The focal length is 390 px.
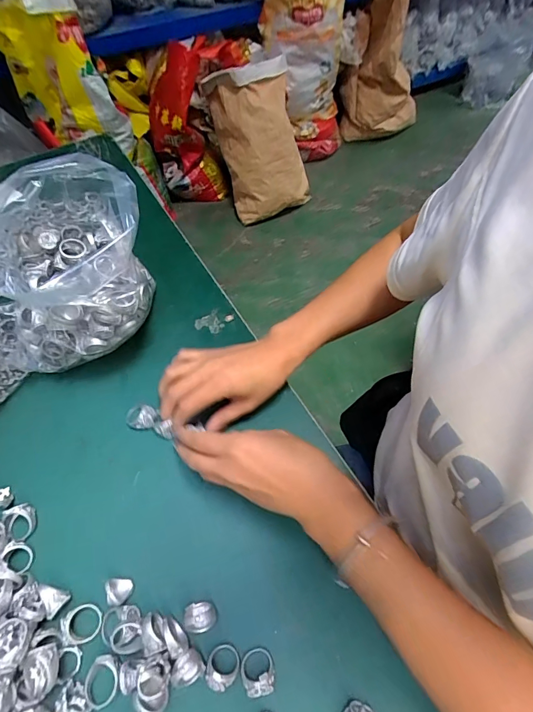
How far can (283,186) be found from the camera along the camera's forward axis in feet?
5.277

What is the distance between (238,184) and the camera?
1586 mm

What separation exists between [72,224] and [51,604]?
0.466m

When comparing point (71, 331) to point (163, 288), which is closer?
point (71, 331)

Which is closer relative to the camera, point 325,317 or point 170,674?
point 170,674

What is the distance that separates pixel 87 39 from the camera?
4.148 ft

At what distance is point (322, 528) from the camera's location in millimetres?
275

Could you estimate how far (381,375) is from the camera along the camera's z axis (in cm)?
125.1

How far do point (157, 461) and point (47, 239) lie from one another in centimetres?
25.0

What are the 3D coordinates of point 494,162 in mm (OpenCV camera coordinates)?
(136, -115, 234)

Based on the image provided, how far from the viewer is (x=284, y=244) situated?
1634 millimetres

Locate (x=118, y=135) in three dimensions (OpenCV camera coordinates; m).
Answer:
(-0.527, -0.784, 1.392)

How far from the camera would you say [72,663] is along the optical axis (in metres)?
0.296

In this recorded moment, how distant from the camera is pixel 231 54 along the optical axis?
61.85 inches

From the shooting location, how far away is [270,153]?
1497mm

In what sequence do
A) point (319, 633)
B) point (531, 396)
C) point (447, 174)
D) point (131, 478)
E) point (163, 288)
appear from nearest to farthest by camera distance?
point (531, 396) → point (319, 633) → point (131, 478) → point (163, 288) → point (447, 174)

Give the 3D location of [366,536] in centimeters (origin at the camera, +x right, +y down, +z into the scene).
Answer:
(6.8, 12.1, 26.4)

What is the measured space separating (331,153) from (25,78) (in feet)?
4.251

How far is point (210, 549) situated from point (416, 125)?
7.974 ft

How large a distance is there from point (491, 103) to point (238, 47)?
151.6 centimetres

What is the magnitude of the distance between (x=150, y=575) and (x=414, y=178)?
207.9 cm

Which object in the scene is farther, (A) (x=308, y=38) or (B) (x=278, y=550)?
(A) (x=308, y=38)

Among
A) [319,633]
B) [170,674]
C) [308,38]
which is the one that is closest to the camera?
[170,674]
